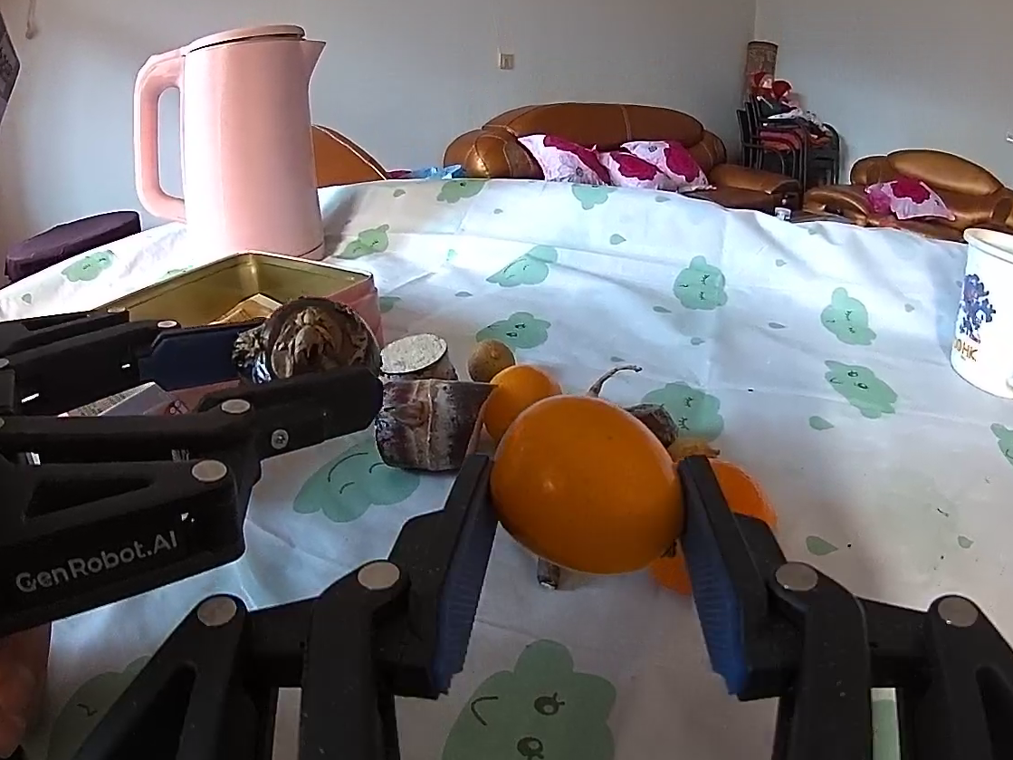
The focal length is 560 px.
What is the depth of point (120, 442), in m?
0.080
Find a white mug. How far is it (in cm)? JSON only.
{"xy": [1010, 337], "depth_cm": 28.0}
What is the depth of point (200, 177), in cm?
40.4
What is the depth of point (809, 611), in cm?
6.7
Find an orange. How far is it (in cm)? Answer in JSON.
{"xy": [583, 485], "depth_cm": 10.0}
